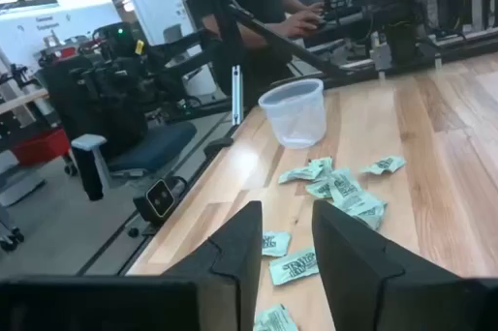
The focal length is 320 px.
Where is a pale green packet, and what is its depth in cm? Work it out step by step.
Pixel: (292, 267)
Opposite edges: (290, 254), (297, 278)
Size in the image = sqrt((297 - 290)**2 + (278 - 254)**2) = 25 px
Actual size ~ 2.5 cm
Distance = focal length * actual size / size in the image = 320 * 2.5 / 25 = 32.0 cm
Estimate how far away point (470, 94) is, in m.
0.48
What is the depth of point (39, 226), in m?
2.65
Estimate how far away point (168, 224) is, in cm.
43.1
